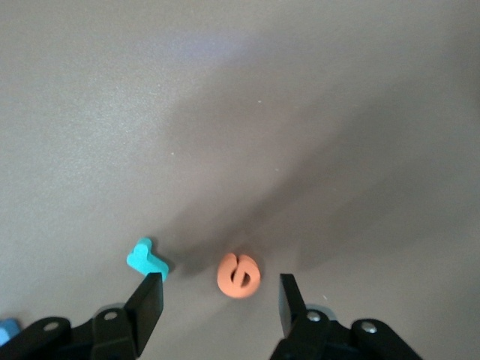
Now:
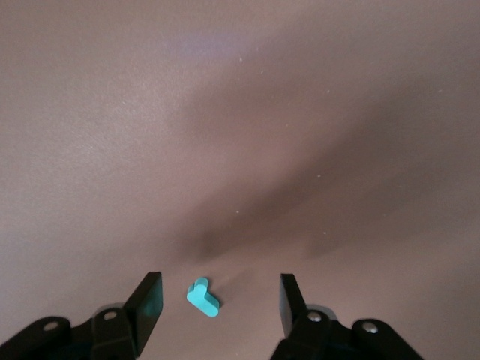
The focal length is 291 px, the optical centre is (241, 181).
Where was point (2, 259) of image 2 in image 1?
out of view
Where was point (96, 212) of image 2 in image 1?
[11, 171]
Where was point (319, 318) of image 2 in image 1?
on the gripper
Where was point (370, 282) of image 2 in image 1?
[338, 224]
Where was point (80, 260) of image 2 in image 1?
[1, 232]
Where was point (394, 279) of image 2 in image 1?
[366, 218]
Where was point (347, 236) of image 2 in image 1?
[304, 171]
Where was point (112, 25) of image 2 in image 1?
out of view
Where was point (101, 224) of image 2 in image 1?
[19, 185]
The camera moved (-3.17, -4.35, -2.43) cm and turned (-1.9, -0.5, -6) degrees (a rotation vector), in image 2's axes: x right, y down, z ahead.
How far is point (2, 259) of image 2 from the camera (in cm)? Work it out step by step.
Same point in image 1: out of view, so can't triangulate
Depth ≈ 19.1 cm
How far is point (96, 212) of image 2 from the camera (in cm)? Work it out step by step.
Same point in image 1: (11, 171)
Lens distortion: small
With the camera's turn undone = (11, 171) rotated by (1.9, 0.5, 6) degrees = (17, 138)
Parallax in x = 17 - 96 = -79 px
Pixels from centre = 17 - 241 = -224 px
Depth = (focal length · move right - pixels from centre · move ahead) / parallax = (291 · (-3.17) - (-224) · (-2.43)) / (-79) = (-922.47 - 544.32) / (-79) = -1466.79 / (-79) = 18.6 cm
